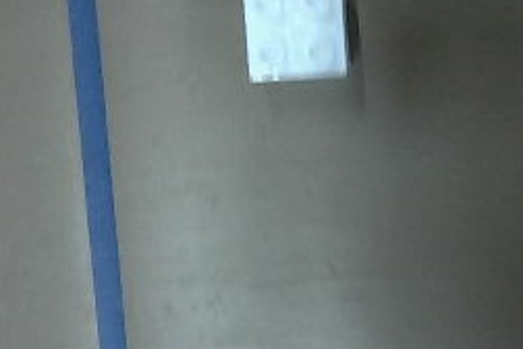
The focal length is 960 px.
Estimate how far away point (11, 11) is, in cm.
33.0
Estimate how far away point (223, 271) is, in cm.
33.6
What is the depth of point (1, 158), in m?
0.336
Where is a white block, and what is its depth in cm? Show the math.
Pixel: (293, 7)
Opposite edges: (245, 29), (344, 23)
Size in the image = √((344 − 245)² + (29 − 23)²) = 99 px
Physical size ≈ 3.3 cm
Depth = focal length × physical size ÷ size in the image = 960 × 3.3 ÷ 99 = 32.0 cm
